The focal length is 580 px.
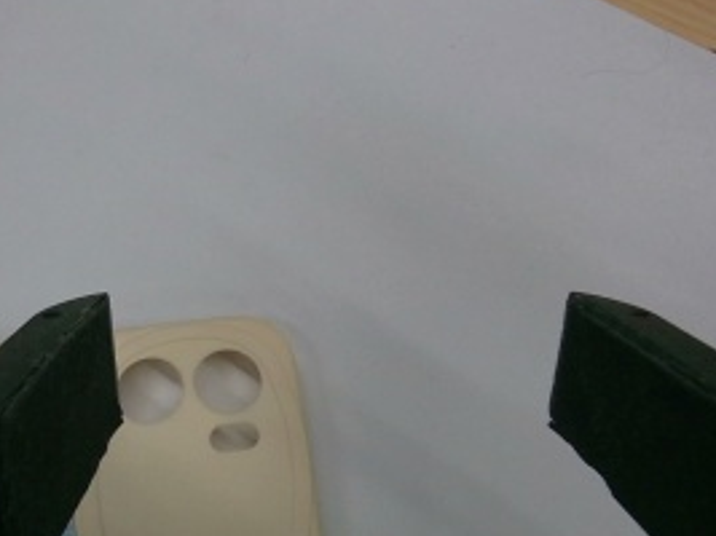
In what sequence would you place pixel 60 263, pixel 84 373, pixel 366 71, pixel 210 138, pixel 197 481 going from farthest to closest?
pixel 366 71 → pixel 210 138 → pixel 60 263 → pixel 197 481 → pixel 84 373

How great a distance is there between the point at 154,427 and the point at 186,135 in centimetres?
10.7

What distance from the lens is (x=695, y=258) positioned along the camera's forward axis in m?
0.213

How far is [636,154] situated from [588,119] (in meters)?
0.022

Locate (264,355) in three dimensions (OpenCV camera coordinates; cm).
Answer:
(-2.7, 2.5, 16.2)

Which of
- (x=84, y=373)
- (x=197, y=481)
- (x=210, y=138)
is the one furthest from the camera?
(x=210, y=138)

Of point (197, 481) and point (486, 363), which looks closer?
point (197, 481)

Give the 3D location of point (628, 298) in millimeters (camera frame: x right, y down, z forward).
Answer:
(88, 10, 202)

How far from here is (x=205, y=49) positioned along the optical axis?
0.224 metres

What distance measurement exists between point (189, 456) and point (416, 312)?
83mm

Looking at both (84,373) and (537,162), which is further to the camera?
(537,162)

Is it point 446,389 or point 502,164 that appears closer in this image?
point 446,389

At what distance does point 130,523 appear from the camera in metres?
0.136

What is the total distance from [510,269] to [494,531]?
0.082 meters

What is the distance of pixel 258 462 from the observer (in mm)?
148

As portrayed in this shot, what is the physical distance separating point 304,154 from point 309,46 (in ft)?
0.172

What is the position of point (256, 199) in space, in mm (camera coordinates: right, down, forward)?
(-35, -23, 197)

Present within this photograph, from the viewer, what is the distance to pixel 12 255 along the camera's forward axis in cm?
17.4

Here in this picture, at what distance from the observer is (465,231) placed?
0.669ft

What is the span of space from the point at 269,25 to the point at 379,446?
16.9 cm

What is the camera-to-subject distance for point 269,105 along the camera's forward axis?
21.6cm

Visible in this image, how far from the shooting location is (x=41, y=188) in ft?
0.611

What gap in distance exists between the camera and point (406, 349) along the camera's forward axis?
0.595ft
